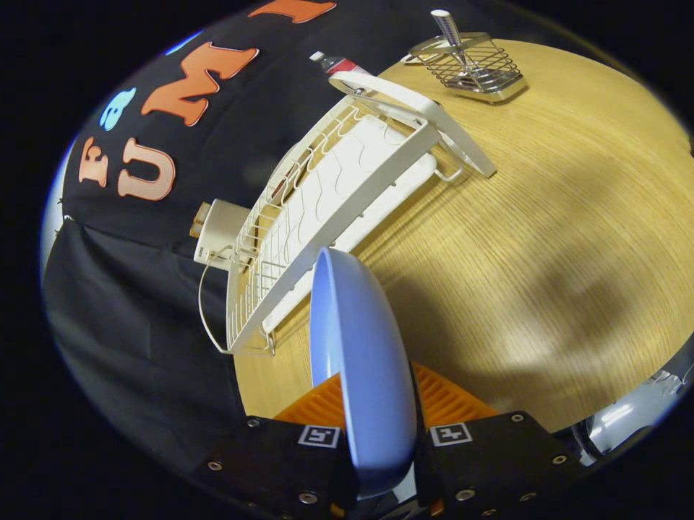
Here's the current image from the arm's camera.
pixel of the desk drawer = not in view
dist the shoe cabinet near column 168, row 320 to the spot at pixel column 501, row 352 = not found
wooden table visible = true
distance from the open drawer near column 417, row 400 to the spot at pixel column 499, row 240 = not in frame
